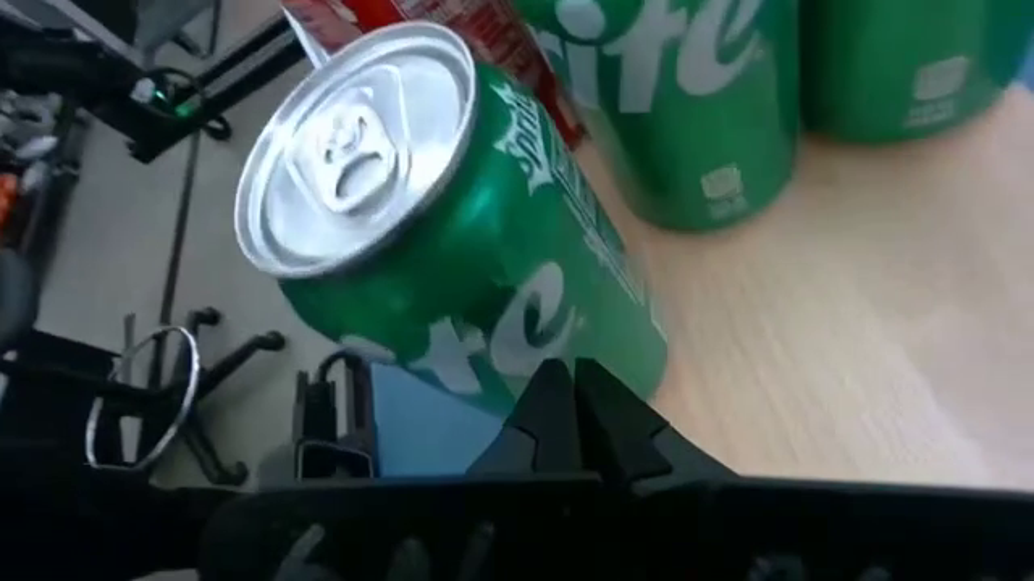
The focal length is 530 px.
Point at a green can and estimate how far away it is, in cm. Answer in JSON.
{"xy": [425, 226], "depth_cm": 9.1}
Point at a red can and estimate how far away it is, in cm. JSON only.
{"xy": [493, 49], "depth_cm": 18.0}
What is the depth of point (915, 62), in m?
0.133
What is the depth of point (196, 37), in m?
2.498
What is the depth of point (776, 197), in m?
0.182
